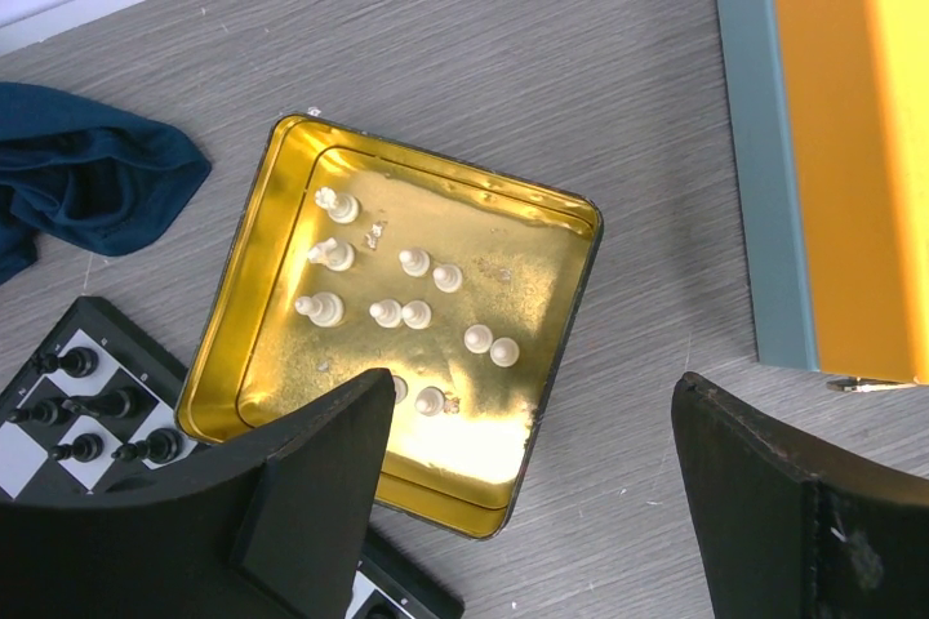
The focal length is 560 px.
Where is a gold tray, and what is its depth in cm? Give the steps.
Location: (516, 231)
Opposite edges: (227, 265), (553, 376)
Apparent size = sqrt((553 - 227)^2 + (376 - 265)^2) = 344 px
Real size ≈ 17.6 cm
Depth = focal length * real size / apparent size = 560 * 17.6 / 344 = 28.7 cm
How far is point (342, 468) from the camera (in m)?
0.113
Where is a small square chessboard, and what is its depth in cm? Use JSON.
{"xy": [88, 400], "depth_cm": 28.9}
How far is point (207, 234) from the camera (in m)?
0.329
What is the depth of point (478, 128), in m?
0.322
